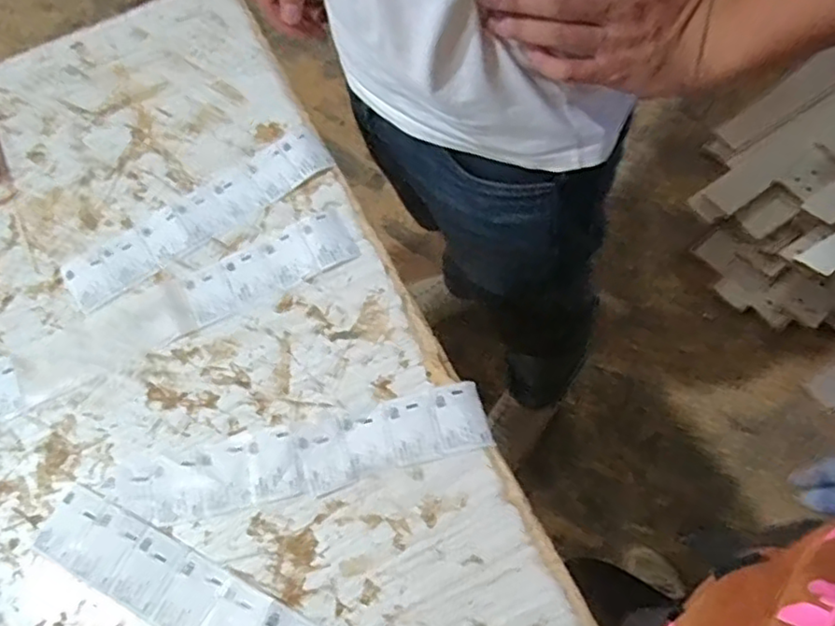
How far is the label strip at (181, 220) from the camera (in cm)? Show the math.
Endpoints: (70, 293), (322, 145)
Physical size ≈ 29.5 cm
Size in the image = sqrt((322 - 70)^2 + (293 - 145)^2) = 292 px
Focal length ≈ 650 px
Depth = focal length * physical size / size in the image = 650 * 29.5 / 292 = 65.7 cm
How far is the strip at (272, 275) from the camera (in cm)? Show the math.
Endpoints: (190, 309), (349, 230)
Physical size ≈ 17.3 cm
Size in the image = sqrt((349 - 190)^2 + (309 - 230)^2) = 178 px
Depth = focal length * physical size / size in the image = 650 * 17.3 / 178 = 63.2 cm
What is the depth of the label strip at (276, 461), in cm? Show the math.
Endpoints: (117, 504), (484, 417)
Physical size ≈ 32.5 cm
Size in the image = sqrt((484 - 117)^2 + (504 - 417)^2) = 377 px
Depth = focal length * physical size / size in the image = 650 * 32.5 / 377 = 56.0 cm
